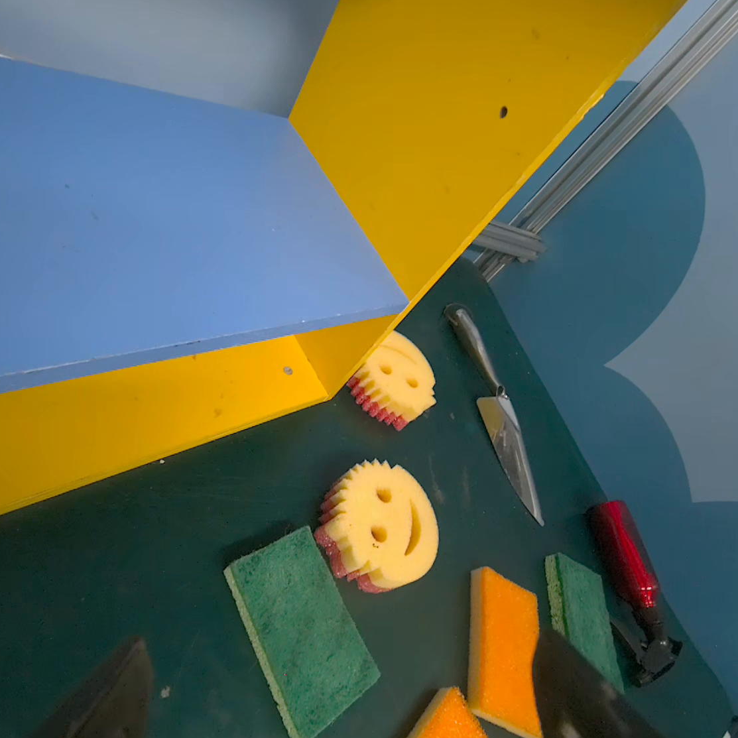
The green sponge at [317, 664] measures 7.0 cm across.
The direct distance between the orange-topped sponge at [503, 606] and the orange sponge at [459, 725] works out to 11.2 cm.
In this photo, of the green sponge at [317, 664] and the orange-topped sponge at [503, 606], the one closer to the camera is the green sponge.
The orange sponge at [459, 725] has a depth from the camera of 33.8 cm.
